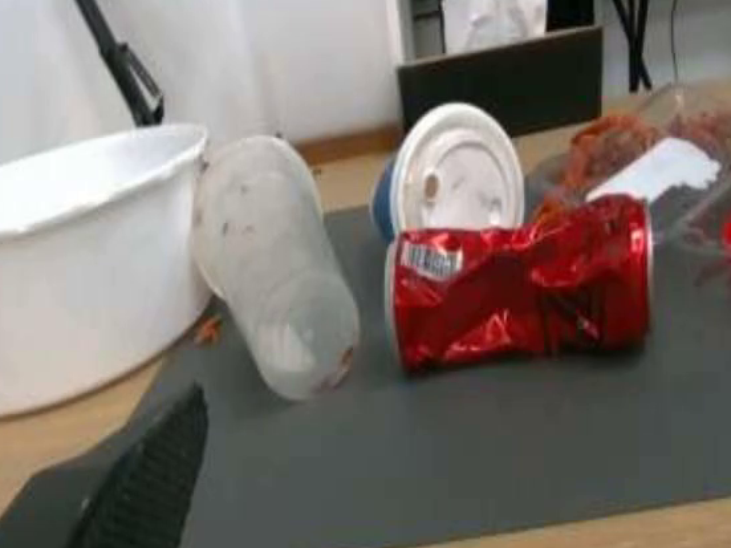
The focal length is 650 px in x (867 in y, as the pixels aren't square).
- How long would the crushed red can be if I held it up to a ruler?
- It's about 5.1 inches long.
